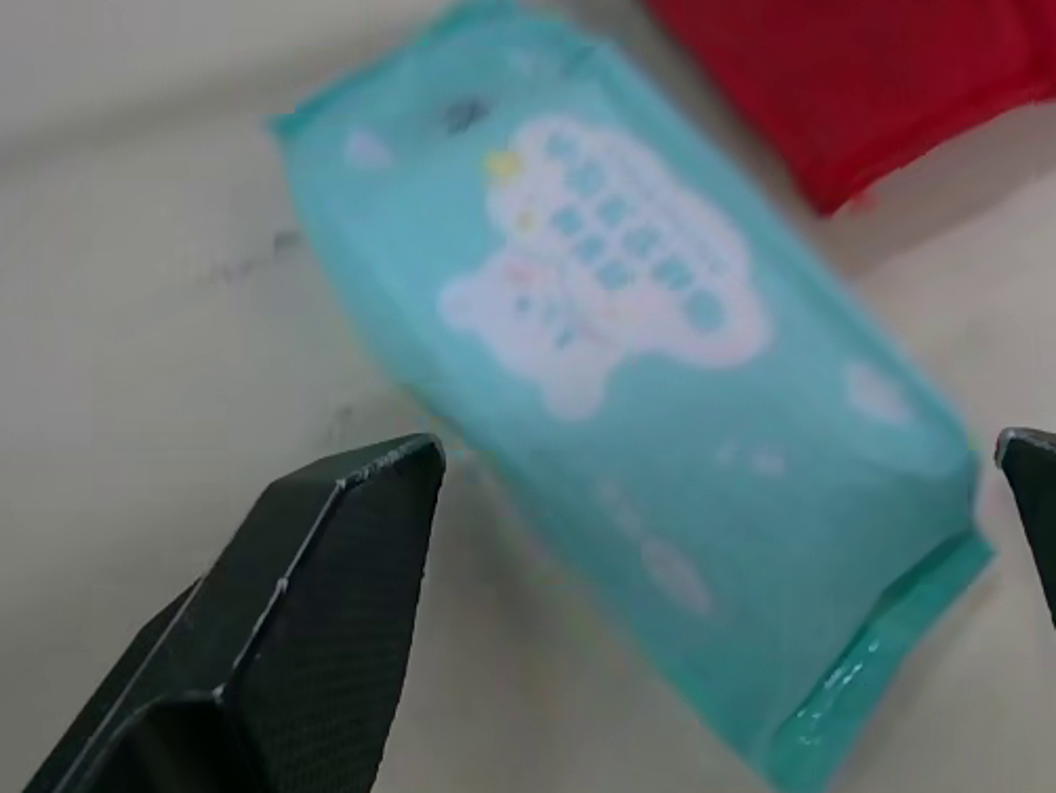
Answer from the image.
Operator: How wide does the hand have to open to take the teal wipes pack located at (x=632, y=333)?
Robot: 1.9 inches
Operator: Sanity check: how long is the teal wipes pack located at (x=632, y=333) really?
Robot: 4.1 inches
